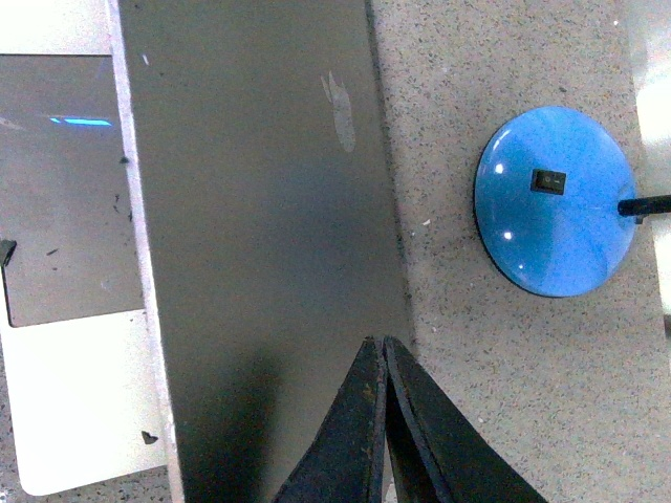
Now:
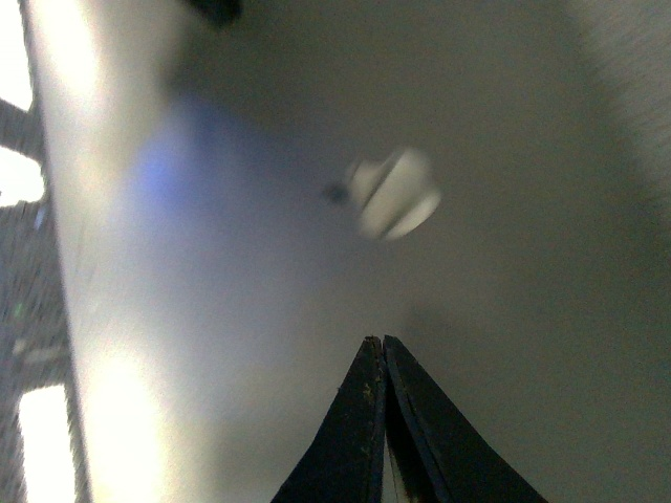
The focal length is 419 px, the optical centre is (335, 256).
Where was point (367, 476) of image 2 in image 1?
on the gripper
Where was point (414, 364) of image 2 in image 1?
on the gripper
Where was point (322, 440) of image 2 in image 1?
on the gripper
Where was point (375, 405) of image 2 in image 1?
on the gripper
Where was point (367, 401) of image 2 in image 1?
on the gripper
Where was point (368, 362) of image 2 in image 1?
on the gripper
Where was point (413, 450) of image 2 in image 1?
on the gripper
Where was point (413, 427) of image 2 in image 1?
on the gripper
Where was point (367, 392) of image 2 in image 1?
on the gripper
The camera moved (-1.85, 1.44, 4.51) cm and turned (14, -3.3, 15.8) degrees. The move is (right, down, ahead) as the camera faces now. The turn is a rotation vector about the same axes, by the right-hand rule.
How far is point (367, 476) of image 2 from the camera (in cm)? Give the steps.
Match in image 1: it moves with the camera, so can't triangulate
Depth by eye ~ 6.0 cm
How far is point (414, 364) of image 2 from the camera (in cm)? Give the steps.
Match in image 1: it moves with the camera, so can't triangulate
Depth by eye ~ 8.8 cm
